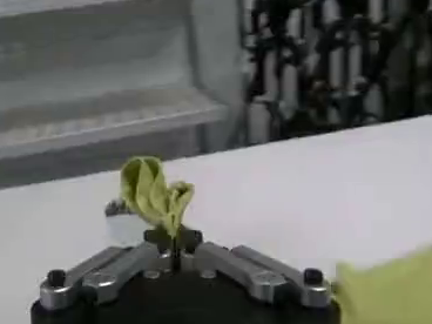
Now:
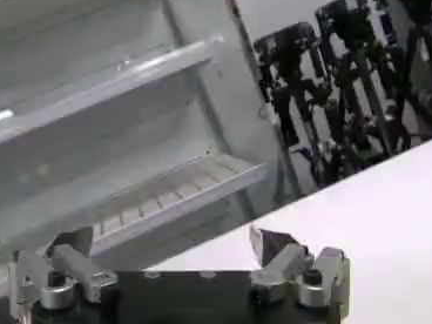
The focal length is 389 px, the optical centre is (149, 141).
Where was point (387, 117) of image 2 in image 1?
[353, 93]
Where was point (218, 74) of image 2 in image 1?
[208, 9]
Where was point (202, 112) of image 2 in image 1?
[183, 41]
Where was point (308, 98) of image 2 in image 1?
[287, 54]
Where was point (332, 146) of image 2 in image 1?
[294, 106]
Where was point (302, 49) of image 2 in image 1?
[294, 5]
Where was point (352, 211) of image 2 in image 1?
[274, 168]
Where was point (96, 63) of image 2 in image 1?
out of view
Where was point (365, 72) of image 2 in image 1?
[347, 44]
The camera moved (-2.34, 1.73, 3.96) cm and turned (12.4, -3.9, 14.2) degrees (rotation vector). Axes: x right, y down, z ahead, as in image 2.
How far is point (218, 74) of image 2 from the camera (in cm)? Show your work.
Same point in image 1: (208, 9)
Lens distortion: small
With the camera's turn undone = (208, 9) rotated by (-12.4, 3.9, -14.2) degrees = (209, 83)
Parallax in x = 209 - 218 = -9 px, too small to triangulate
Depth by eye ≈ 115.4 cm
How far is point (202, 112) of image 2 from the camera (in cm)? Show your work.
Same point in image 1: (183, 41)
Lens distortion: small
With the camera's turn undone = (183, 41) rotated by (-12.4, 3.9, -14.2) degrees = (193, 118)
Parallax in x = 193 - 202 = -9 px, too small to triangulate
Depth by eye ≈ 140.2 cm
